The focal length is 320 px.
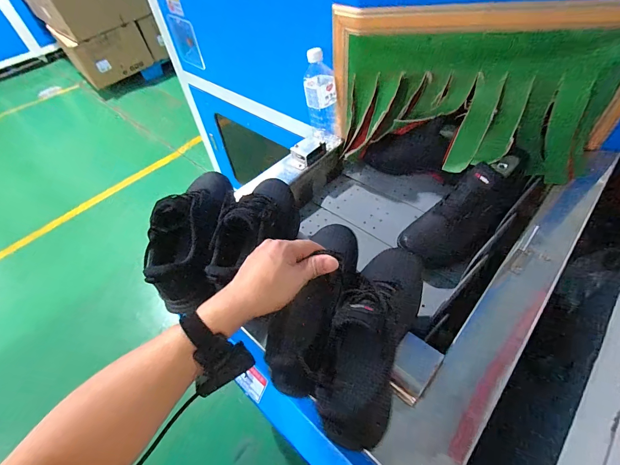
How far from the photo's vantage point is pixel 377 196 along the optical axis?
0.767 meters

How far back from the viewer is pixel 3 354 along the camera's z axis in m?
1.499

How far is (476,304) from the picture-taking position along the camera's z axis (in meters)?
0.510

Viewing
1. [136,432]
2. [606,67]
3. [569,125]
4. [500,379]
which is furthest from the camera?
[569,125]

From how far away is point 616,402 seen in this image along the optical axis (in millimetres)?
409

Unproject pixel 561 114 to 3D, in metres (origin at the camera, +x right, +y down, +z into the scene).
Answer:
(0.504, -0.237, 0.636)

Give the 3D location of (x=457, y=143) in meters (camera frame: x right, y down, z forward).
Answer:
(0.306, -0.185, 0.657)

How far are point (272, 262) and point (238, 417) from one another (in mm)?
979

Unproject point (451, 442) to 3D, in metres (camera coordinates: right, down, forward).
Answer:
(0.173, 0.256, 0.386)

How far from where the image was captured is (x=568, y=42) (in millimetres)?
574

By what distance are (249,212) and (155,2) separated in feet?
3.706

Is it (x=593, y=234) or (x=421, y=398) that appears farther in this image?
(x=593, y=234)

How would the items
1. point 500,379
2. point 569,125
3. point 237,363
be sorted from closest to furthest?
point 237,363, point 500,379, point 569,125

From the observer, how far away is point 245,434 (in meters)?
1.078

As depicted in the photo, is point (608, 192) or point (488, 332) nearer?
point (488, 332)

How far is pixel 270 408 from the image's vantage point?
0.511 meters

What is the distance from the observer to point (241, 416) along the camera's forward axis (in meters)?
1.106

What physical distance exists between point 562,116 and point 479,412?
59.4 centimetres

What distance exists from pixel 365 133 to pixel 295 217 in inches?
11.49

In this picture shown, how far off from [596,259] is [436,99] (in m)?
1.089

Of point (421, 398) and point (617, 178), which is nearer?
point (421, 398)

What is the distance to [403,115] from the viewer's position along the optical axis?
0.748 metres

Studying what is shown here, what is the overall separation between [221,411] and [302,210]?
82.7 centimetres
